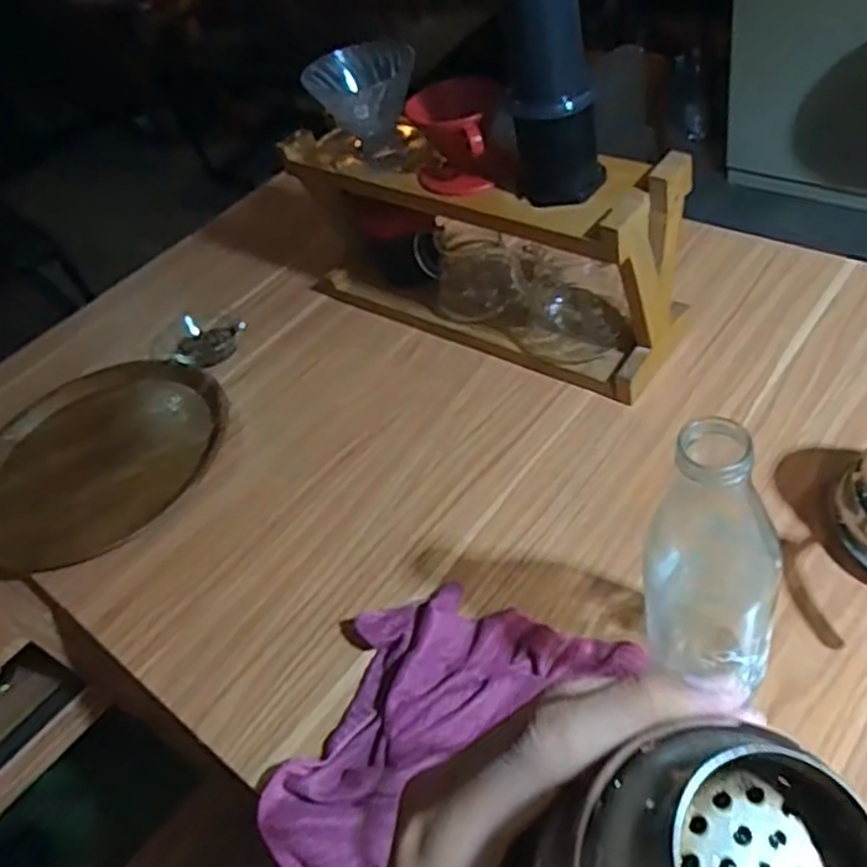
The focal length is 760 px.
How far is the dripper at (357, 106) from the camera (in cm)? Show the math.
Edge pixels: (372, 41), (372, 158)
Actual size: about 12.3 cm
Apparent size = 158 - 41 = 117 px
Depth = focal length * actual size / apparent size = 760 * 12.3 / 117 = 79.9 cm
